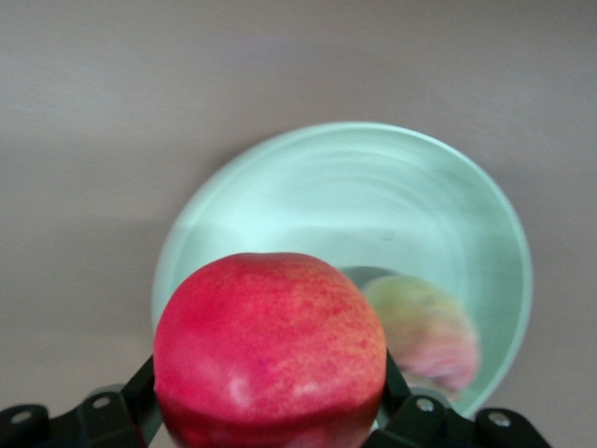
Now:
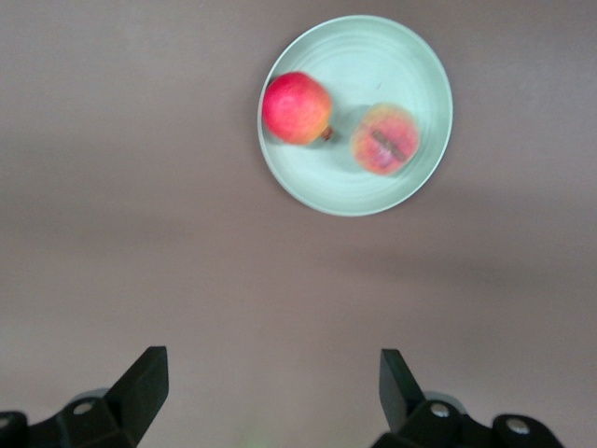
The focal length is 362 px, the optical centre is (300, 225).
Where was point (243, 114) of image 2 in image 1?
[136, 300]
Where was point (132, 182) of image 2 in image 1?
out of view
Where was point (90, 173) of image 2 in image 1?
out of view
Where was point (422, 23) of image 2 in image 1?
[457, 123]
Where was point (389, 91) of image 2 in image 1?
[407, 241]
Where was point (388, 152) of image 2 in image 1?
hidden
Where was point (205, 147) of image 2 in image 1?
[67, 361]
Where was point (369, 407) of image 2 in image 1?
out of view
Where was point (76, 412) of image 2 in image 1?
on the gripper
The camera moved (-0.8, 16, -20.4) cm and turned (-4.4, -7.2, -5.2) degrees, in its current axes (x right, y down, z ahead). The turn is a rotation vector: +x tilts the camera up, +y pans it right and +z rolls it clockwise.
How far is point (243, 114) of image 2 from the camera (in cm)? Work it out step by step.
In image 1: (136, 300)
Lens distortion: small
Without the rotation = (136, 300) rotated by (4.4, 7.2, 5.2) degrees = (185, 256)
Parallax in y = 256 - 114 = 142 px
Pixels from centre = 256 - 225 = 31 px
Depth = (focal length * move down - pixels from centre * move ahead) / parallax = (362 * 16 - 31 * (-20.4)) / 142 = (5792 - (-632.4)) / 142 = 6424.4 / 142 = 45.2 cm
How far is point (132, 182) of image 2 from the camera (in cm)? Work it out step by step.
In image 1: out of view, so can't triangulate
Estimated depth ≈ 48.9 cm
